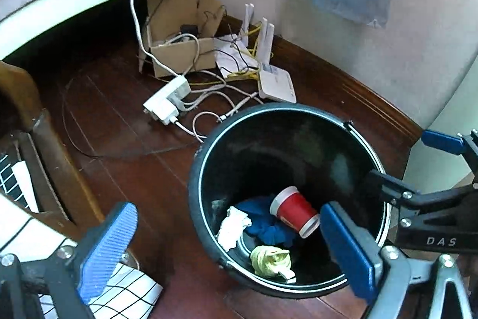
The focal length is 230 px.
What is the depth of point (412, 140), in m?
0.568
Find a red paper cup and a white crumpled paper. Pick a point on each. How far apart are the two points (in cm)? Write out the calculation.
Red paper cup: pixel (295, 212), depth ≈ 37.8 cm
White crumpled paper: pixel (233, 227), depth ≈ 41.1 cm
Offset in the image plane ≈ 11.4 cm
Depth offset = 41.1 − 37.8 = 3.3 cm
Total distance = √(offset in the image plane² + depth offset²) = √(11.4² + 3.3²) = 11.9 cm
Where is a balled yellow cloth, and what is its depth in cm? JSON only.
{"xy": [271, 259], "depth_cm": 33.7}
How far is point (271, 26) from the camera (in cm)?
60.6
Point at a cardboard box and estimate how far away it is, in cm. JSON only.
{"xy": [179, 46], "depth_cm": 63.8}
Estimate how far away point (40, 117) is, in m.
0.468
